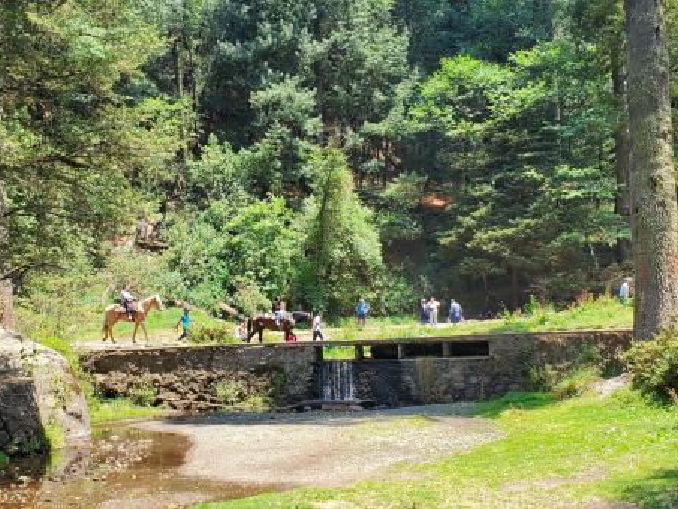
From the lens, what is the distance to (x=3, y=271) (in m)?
14.3

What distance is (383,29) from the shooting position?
52.0 metres

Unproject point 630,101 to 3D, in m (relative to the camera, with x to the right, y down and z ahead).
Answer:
(6.07, -3.20, 18.12)

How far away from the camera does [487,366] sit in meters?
24.6

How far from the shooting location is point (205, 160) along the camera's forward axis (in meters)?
44.7

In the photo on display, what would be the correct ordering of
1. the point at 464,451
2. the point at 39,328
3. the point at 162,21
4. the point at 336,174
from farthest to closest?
the point at 162,21 → the point at 336,174 → the point at 39,328 → the point at 464,451

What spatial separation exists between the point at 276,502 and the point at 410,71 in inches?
1942

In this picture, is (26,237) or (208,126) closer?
(26,237)

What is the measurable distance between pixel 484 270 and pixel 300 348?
19.3 meters

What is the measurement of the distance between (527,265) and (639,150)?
2485cm

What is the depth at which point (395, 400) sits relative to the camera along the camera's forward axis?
85.0 feet

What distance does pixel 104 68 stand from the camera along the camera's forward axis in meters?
14.3

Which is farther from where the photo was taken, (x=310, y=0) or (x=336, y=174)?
(x=310, y=0)

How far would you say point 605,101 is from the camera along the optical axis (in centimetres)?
3156

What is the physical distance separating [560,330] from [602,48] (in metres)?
8.49

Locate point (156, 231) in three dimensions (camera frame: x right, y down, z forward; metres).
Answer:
(-9.35, -1.19, 42.78)

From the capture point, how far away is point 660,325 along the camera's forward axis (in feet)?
56.9

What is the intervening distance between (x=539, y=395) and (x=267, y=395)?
8.87 metres

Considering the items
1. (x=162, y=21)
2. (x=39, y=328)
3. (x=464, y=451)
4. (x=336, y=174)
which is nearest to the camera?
(x=464, y=451)

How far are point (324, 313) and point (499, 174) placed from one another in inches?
444

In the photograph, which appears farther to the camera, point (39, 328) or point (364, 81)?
point (364, 81)

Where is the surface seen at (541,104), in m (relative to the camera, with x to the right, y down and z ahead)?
(10.45, -7.81, 44.77)

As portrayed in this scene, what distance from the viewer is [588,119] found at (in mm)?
37906
